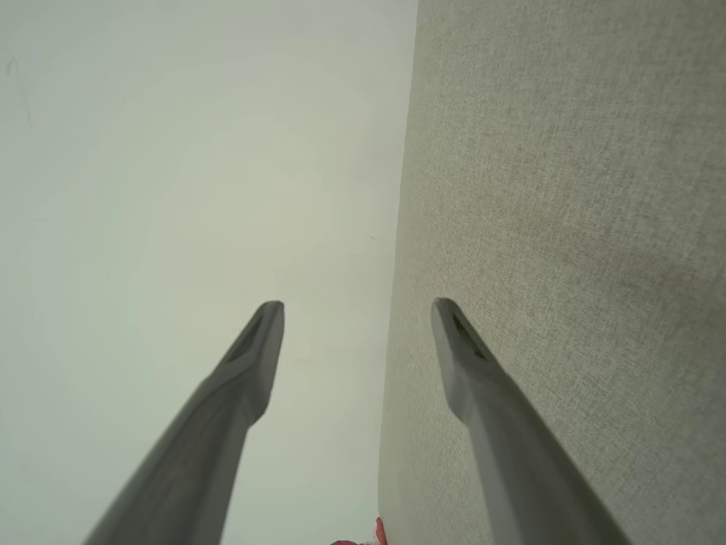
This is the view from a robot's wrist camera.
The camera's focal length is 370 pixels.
Give me the depth of the spot at pixel (445, 465). I need it in cm. Roughly is fine. Tell me briefly. The spot at pixel (445, 465) sits 29 centimetres from the camera.
How far is the spot at pixel (21, 113) from where the picture was taken? I need it in cm. Roughly is fine. Tell me briefly. The spot at pixel (21, 113) sits 54 centimetres from the camera.
Is the spot at pixel (511, 444) less than 4 centimetres away from where the picture was taken? no
Give me the depth of the spot at pixel (708, 222). I need it in cm. Roughly is fine. Tell me briefly. Measured from the camera, the spot at pixel (708, 222) is 11 centimetres away.
